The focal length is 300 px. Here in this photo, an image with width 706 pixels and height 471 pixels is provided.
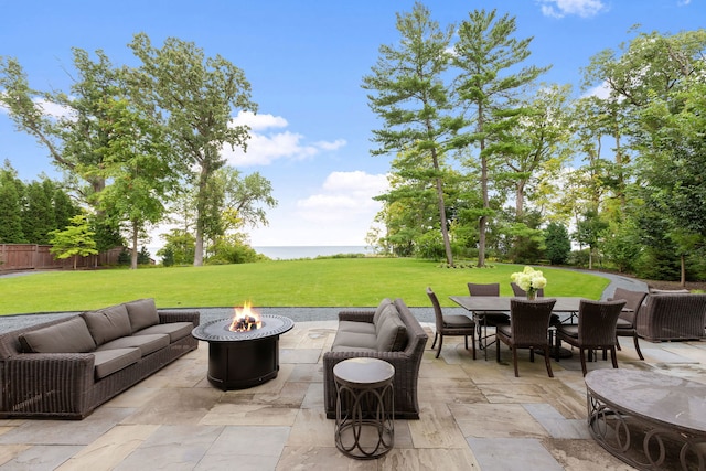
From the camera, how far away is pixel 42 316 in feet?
23.9

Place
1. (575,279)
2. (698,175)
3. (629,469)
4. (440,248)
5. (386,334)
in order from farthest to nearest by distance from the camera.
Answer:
(440,248) → (575,279) → (698,175) → (386,334) → (629,469)

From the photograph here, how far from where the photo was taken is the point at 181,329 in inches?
177

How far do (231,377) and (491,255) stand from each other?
21895 millimetres

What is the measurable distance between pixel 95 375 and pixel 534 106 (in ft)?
81.9

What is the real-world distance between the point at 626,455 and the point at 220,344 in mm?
3745

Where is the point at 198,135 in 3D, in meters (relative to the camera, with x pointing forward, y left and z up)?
(21.17, 10.82, 7.01)

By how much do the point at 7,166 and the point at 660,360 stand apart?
34308 millimetres

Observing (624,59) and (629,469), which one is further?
(624,59)

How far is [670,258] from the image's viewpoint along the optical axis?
11.9m

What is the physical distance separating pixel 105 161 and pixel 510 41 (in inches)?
968

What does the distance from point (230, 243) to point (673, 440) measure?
2636 centimetres

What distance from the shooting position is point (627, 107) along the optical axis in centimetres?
1783

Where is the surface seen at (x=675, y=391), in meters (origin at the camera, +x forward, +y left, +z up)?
(2.43, -2.58, -1.24)

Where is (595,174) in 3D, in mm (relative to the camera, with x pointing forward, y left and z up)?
(19094, -15239, 3818)

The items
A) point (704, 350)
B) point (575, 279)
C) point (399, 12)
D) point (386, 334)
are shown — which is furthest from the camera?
point (399, 12)

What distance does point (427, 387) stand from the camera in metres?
3.47

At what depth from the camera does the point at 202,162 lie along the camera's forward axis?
21.5 meters

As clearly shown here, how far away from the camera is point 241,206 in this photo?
28422 mm

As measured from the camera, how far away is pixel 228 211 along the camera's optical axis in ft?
86.5

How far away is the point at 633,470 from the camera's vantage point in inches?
83.7

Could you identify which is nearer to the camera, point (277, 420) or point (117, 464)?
point (117, 464)

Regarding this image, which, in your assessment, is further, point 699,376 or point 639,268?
point 639,268
